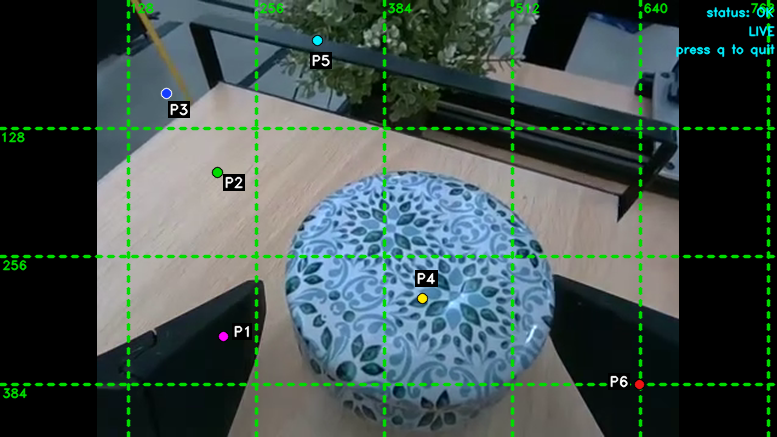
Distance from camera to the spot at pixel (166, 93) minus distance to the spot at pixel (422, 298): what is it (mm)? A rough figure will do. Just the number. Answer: 1884
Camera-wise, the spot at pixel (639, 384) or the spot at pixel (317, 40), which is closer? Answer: spot at pixel (639, 384)
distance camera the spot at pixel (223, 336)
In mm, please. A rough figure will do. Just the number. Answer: 80
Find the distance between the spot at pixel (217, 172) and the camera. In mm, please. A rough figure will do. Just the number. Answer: 157
